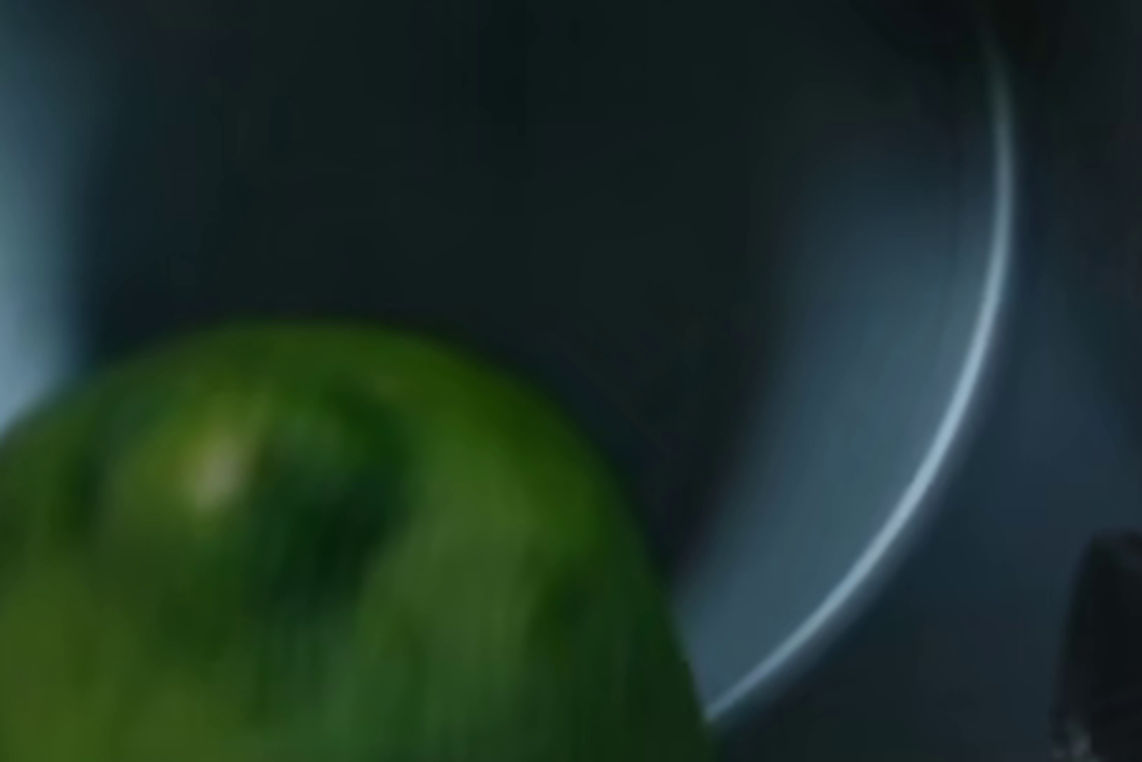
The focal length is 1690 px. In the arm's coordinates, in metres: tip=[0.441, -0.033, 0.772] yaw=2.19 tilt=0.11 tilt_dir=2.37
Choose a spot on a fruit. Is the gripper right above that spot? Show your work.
Fruit: at (306, 651)
Going straight down, the gripper lands at: (436, 682)
Gap right in the image ~ -0.010 m
Gap up in the image ~ 0.012 m
Image right, in the arm's axes = (cos(yaw), sin(yaw)) = (cos(2.19), sin(2.19)) = (-0.580, 0.814)
Image up, in the arm's axes = (-sin(yaw), cos(yaw)) = (-0.814, -0.580)
Move = gap right * image right + gap up * image up = -0.010 * (-0.580, 0.814) + 0.012 * (-0.814, -0.580) = (-0.004, -0.015) m
Target = tip + move = (0.441, -0.033) + (-0.004, -0.015) = (0.437, -0.048) m
Length of the move = sqrt((-0.004)**2 + (-0.015)**2) = 0.016 m
Lined up (within 0.02 m)? 0.016 < 0.02, so yes
